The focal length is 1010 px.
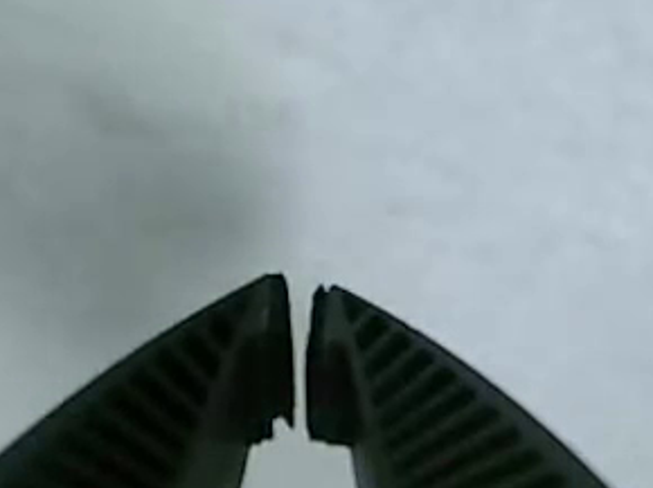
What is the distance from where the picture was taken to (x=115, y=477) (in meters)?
0.10

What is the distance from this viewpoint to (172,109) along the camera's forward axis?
0.14m

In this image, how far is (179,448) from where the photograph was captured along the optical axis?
0.332 feet

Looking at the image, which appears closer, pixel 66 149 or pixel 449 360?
pixel 449 360

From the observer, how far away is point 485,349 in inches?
5.97

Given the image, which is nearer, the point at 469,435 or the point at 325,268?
the point at 469,435

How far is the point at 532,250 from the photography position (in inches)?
5.64

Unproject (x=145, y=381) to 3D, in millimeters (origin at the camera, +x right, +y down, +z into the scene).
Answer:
(-19, 14, 109)

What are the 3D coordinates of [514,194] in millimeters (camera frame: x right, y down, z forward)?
(26, -7, 139)

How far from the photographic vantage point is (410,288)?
0.484 ft

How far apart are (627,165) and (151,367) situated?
2.71 inches

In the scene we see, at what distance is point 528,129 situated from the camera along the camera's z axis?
0.441ft

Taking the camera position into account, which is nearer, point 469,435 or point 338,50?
point 469,435

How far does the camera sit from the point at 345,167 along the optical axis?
0.14m

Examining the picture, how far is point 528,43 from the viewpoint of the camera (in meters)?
0.13

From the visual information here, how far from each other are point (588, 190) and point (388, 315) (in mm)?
37

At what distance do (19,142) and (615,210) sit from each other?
8.3 cm

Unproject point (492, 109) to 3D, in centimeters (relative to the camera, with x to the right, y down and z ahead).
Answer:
(2.2, -1.8, 13.3)

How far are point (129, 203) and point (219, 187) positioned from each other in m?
0.01

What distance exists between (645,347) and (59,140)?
89 millimetres
